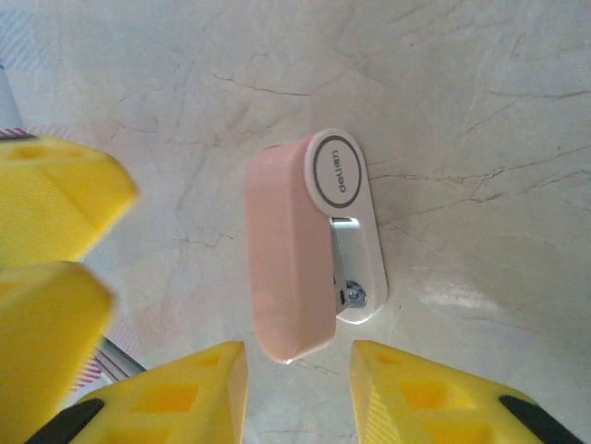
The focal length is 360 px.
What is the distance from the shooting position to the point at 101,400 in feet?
0.207

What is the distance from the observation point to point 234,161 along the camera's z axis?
6.52 inches

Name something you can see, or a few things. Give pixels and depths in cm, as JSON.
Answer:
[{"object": "stapler", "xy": [300, 250], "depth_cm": 9.8}]

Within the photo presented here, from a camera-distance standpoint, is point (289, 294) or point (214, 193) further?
point (214, 193)

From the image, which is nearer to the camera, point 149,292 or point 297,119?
point 297,119

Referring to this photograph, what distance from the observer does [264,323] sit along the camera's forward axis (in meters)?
0.108

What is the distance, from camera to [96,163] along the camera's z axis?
11.0cm

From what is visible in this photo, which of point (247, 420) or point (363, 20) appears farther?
point (247, 420)

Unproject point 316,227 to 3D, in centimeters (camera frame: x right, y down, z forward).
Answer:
(0.7, 0.1, 10.2)

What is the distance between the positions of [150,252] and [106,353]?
354 mm

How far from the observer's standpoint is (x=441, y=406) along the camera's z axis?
0.070 metres

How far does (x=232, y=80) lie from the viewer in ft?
0.495

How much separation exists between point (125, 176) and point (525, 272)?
11.7cm

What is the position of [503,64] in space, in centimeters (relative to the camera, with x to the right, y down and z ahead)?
(4.8, -3.6, 8.1)

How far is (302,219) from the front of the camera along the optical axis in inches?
3.89

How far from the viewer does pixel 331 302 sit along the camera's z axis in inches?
4.18

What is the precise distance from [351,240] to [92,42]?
0.795ft
